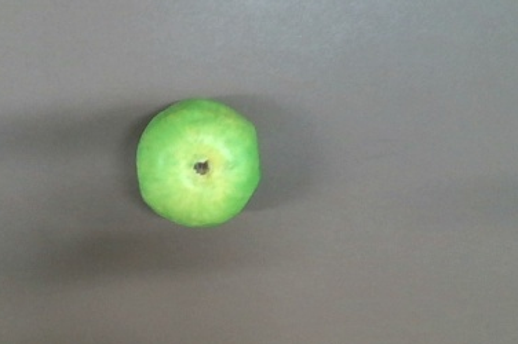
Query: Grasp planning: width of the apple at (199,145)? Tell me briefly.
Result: About 7.1 cm across.
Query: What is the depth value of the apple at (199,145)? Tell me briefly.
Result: 30.0 cm from the camera.
